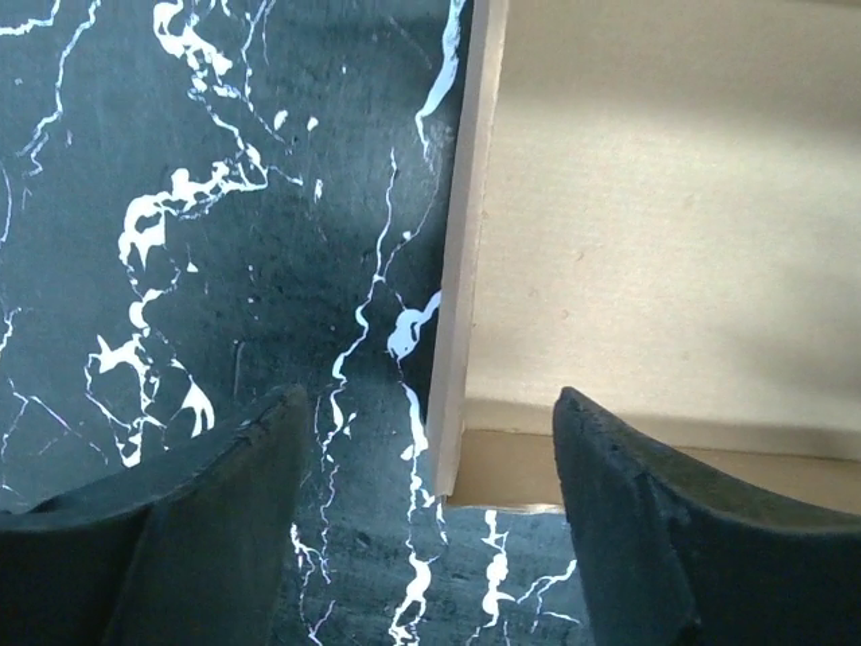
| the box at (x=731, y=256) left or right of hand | right |
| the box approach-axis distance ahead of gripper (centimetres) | 8.5 |
